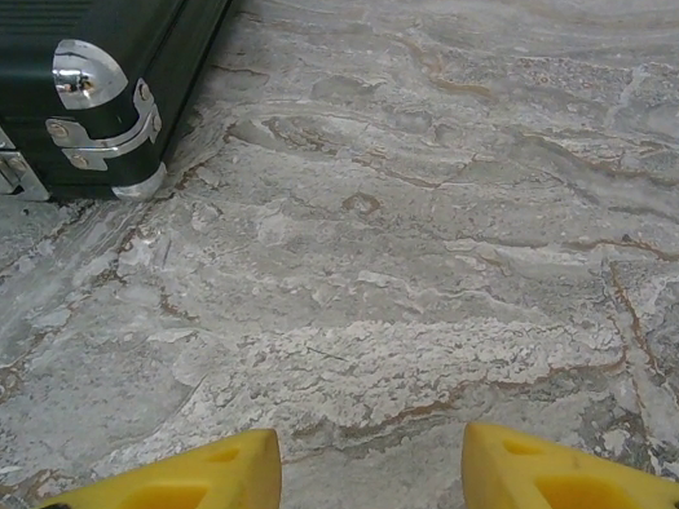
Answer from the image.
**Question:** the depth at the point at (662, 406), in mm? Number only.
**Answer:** 147

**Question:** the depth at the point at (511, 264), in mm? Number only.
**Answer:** 182

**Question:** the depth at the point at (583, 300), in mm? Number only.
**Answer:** 171

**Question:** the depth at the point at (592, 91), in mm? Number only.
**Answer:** 241

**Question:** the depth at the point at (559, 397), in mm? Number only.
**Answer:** 151

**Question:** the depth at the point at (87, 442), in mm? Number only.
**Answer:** 151

